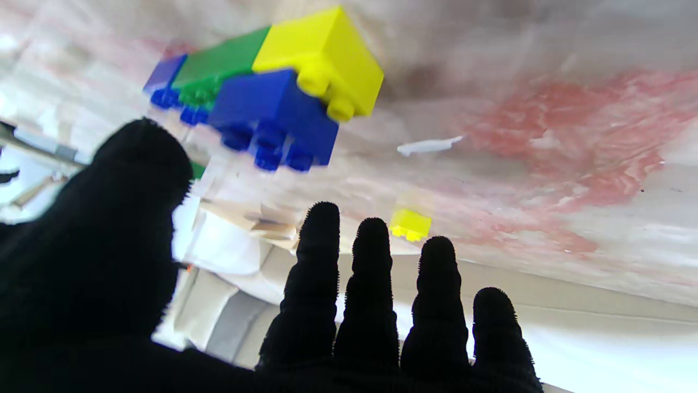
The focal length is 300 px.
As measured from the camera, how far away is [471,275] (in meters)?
0.438

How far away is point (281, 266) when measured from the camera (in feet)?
2.287

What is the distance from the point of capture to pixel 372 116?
5.89 inches

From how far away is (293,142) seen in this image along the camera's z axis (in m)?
0.101

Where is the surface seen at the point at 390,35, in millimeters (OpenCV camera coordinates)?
(12, -55, 98)

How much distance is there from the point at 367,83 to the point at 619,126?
92 millimetres

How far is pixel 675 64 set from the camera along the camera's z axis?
0.078 meters

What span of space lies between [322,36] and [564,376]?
436 millimetres

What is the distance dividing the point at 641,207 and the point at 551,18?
13.9cm

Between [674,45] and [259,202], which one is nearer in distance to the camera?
[674,45]

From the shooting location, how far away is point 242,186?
0.431 metres

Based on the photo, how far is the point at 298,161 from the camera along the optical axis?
0.360 ft

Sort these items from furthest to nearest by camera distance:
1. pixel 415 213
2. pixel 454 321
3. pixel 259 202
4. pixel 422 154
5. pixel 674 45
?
pixel 259 202 > pixel 415 213 > pixel 422 154 > pixel 454 321 > pixel 674 45

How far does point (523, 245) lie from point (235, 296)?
675 mm

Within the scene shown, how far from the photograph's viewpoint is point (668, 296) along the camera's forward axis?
0.304 m

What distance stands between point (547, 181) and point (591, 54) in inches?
3.59

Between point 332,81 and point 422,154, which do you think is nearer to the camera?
point 332,81

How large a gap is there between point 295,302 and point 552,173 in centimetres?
14.0

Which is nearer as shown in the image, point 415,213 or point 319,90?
point 319,90

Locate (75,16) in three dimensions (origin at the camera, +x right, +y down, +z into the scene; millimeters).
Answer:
(-133, -88, 140)

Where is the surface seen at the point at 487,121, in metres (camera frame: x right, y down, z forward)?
(0.057, -0.034, 0.127)

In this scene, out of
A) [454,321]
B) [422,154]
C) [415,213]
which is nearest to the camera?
[454,321]

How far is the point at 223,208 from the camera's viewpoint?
0.785m
